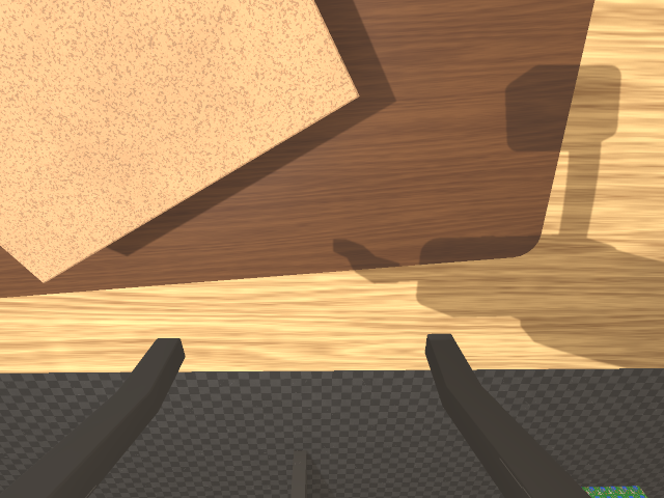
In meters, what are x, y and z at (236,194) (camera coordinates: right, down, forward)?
(-0.065, -0.037, 0.238)

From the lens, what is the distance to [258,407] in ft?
4.32

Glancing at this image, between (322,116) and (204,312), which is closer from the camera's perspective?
(322,116)

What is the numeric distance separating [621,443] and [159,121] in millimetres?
2064

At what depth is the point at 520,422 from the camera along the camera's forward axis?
1.41 m

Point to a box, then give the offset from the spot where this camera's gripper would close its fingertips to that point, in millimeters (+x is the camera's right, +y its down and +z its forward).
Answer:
[144,109], offset (-76, -99, 36)

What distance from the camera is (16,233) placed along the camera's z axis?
0.19m

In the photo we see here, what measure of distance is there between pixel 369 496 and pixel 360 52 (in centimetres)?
190.3

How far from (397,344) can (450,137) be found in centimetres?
17.7

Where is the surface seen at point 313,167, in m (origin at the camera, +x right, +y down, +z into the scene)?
(-0.012, -0.053, 0.231)

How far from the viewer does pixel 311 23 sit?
0.15 m

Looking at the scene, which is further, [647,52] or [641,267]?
[641,267]

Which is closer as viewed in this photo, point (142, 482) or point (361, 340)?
point (361, 340)

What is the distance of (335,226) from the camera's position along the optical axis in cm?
25.2

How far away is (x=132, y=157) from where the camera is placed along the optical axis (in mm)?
172

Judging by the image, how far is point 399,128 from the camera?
22.1 centimetres

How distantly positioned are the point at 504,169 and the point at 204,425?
147.1 cm

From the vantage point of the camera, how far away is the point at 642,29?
20.1 centimetres
